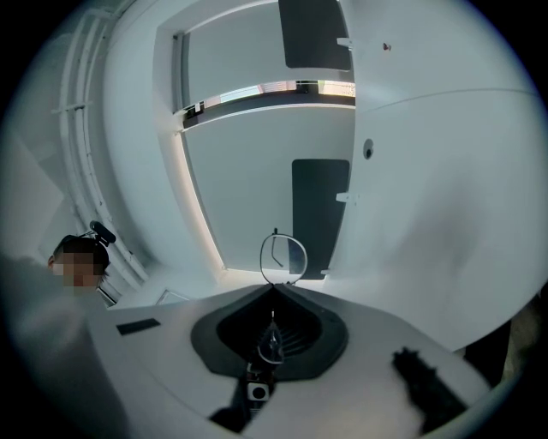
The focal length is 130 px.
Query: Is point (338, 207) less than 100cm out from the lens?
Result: yep
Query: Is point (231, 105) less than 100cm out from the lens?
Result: yep
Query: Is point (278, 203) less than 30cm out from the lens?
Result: nope
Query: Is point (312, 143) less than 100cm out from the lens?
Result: yep
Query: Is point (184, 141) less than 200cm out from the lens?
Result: yep
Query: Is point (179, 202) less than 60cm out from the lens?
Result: nope
